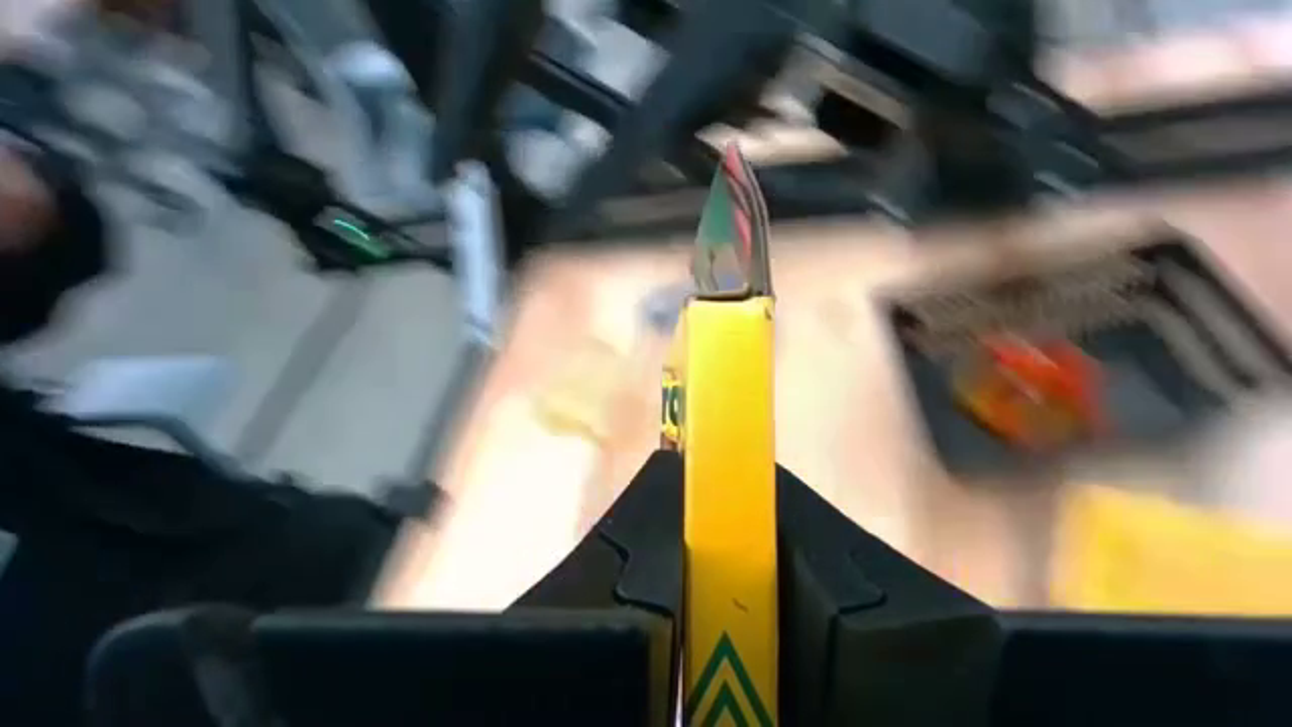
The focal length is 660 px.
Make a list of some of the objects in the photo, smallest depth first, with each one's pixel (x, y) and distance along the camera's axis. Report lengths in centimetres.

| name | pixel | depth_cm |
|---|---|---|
| yellow object | [1115, 550] | 27.2 |
| black tray | [1151, 398] | 34.4 |

